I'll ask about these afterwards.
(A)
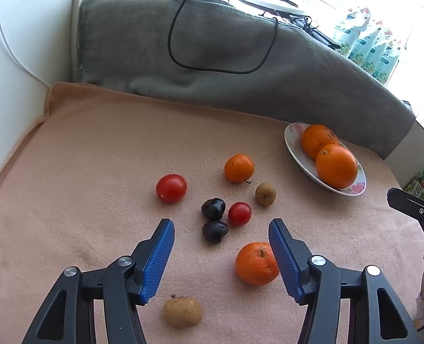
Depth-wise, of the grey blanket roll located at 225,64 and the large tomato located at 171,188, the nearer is the large tomato.
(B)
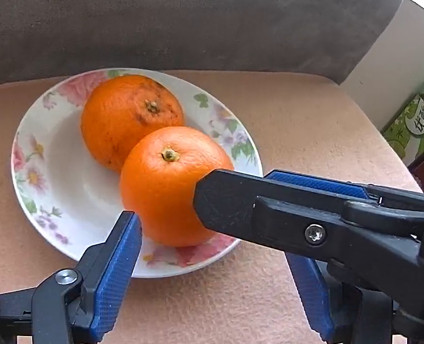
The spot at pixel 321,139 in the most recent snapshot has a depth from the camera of 12.9 inches.
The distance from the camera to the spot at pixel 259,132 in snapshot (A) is 13.3 inches.
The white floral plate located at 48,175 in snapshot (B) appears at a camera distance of 7.2 inches.
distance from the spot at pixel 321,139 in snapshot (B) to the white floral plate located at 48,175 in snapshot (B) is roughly 10.9 inches
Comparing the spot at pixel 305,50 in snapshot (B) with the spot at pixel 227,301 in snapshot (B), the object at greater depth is the spot at pixel 305,50 in snapshot (B).
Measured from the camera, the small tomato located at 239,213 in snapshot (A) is 7.7 inches away.
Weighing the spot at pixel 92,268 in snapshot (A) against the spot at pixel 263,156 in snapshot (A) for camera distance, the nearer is the spot at pixel 92,268 in snapshot (A).
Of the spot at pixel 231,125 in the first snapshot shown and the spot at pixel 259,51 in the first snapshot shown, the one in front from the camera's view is the spot at pixel 259,51 in the first snapshot shown.
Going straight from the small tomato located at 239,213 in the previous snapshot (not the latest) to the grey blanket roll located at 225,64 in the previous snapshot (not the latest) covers 9.2 inches.
